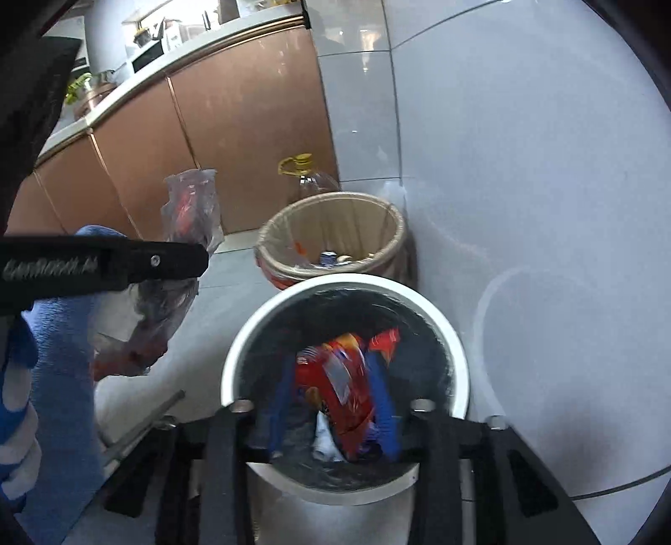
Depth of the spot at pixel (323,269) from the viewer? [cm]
Approximately 38.1 centimeters

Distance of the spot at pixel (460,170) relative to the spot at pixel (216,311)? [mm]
Approximately 748 millimeters

